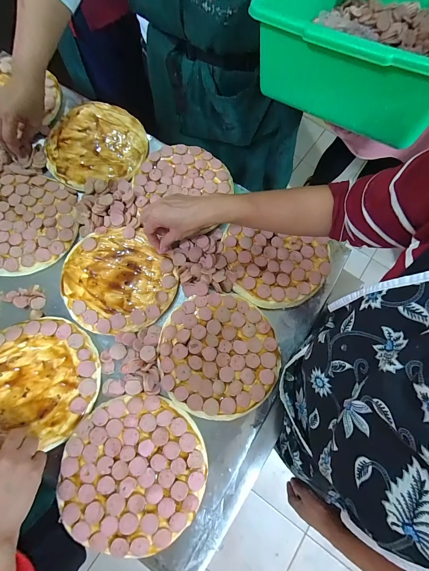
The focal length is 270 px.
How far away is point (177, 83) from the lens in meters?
0.537

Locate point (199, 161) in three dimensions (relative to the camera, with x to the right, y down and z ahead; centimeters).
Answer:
(-3.0, -24.8, 53.8)

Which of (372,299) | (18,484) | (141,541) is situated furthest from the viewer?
(141,541)

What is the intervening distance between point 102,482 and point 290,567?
1160 millimetres

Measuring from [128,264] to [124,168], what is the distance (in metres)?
0.211

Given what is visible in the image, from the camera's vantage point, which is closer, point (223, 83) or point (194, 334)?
point (194, 334)

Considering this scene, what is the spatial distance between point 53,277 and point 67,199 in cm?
15.2

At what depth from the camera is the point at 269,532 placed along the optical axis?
107.5 cm

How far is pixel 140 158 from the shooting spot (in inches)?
21.91

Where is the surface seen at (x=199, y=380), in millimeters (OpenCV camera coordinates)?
(-23, 150, 424)

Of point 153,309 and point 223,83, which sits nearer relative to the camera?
point 153,309

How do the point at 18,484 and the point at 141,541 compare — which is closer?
the point at 18,484

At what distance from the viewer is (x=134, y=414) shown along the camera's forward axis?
0.406 metres

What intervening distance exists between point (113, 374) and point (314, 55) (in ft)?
1.837

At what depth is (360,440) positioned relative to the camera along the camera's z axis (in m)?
0.215

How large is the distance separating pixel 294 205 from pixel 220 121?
345mm

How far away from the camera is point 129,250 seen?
0.493 meters

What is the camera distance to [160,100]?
0.631m

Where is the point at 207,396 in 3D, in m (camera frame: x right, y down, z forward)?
(-0.010, 0.172, 0.416)

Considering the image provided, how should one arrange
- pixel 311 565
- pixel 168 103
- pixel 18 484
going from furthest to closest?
pixel 311 565, pixel 168 103, pixel 18 484

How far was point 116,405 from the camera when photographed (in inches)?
16.16

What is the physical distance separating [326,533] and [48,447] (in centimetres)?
48.0

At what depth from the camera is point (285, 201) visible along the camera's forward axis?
0.386m
